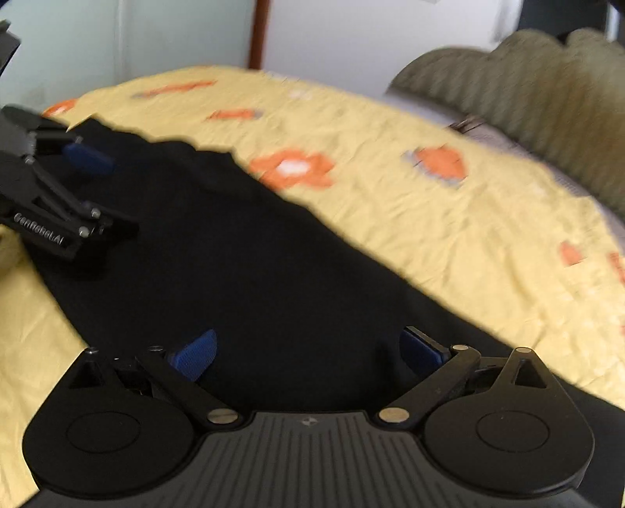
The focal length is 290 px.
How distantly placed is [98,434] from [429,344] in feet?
0.362

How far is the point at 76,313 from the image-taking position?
14.1cm

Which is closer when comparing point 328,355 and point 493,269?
point 328,355

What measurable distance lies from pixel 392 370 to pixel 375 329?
2.8 centimetres

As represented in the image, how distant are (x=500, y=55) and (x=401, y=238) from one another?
3.982 ft

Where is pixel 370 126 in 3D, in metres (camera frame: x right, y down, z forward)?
(0.107, -0.239, 0.470)

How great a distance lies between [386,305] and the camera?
180 millimetres

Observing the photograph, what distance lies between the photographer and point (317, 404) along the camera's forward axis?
0.141 meters

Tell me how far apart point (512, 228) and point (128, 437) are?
410 mm

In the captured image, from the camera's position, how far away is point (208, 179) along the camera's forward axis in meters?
0.238

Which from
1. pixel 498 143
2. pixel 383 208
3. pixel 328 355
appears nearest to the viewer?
pixel 328 355

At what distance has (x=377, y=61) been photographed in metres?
1.077

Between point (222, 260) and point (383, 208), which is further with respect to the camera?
point (383, 208)

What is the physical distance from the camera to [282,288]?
0.589 ft

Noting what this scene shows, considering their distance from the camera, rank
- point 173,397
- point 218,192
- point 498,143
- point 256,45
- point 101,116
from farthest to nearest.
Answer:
1. point 256,45
2. point 498,143
3. point 101,116
4. point 218,192
5. point 173,397

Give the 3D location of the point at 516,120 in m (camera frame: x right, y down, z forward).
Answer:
(0.890, -0.608, 0.918)

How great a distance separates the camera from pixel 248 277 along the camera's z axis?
179mm

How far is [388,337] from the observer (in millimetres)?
173

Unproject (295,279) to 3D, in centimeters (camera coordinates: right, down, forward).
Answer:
(-0.9, 1.1, 18.3)

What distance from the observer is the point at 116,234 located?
17.1 centimetres

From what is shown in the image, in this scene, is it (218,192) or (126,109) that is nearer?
(218,192)

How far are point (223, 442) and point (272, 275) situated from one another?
0.137m

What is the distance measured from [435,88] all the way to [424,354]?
1.304 metres
